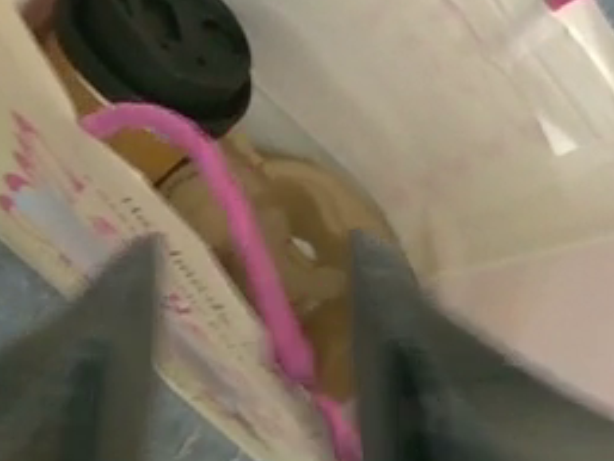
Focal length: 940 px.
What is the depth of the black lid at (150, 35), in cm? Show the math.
Actual size ≈ 7.8 cm
Edges: (59, 6), (250, 68)
Apparent size = √((250 − 59)² + (68 − 6)²) = 201 px
Depth = focal length × actual size / apparent size = 940 × 7.8 / 201 = 36.5 cm
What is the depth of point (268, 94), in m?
0.441
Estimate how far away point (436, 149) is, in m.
0.370
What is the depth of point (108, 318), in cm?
10.5
